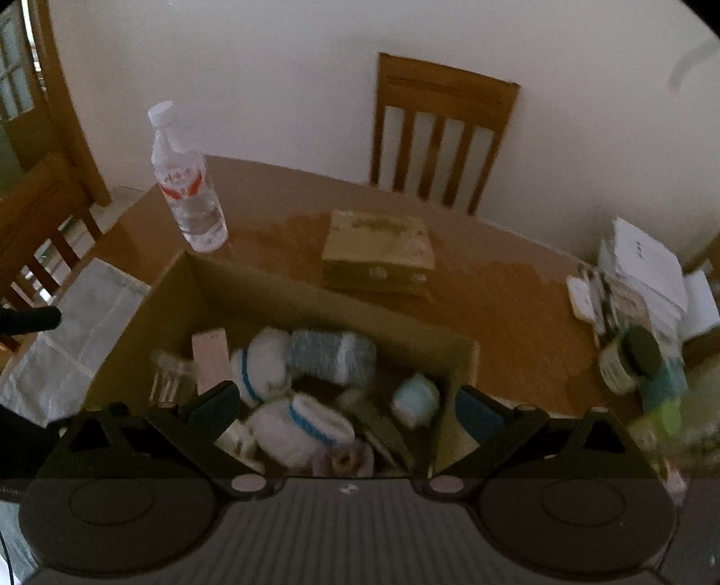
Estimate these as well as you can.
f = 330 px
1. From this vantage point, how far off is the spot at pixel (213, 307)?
14.2 in.
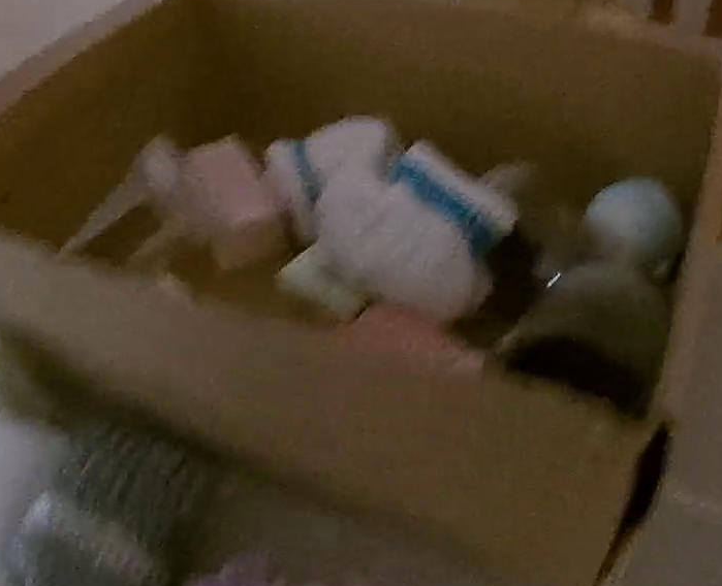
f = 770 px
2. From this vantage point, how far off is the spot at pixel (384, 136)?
14.4 in.
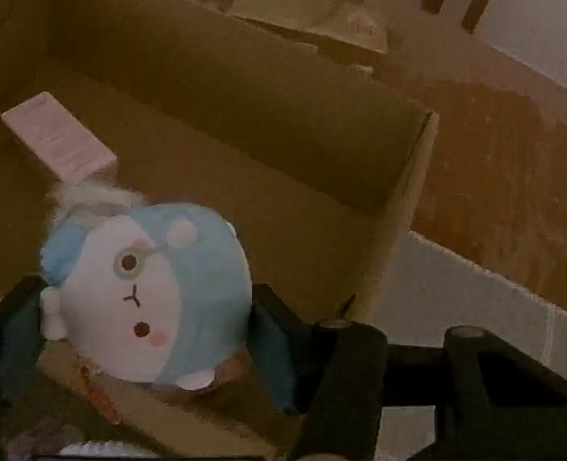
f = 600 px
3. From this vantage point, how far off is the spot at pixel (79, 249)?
4.6 in.
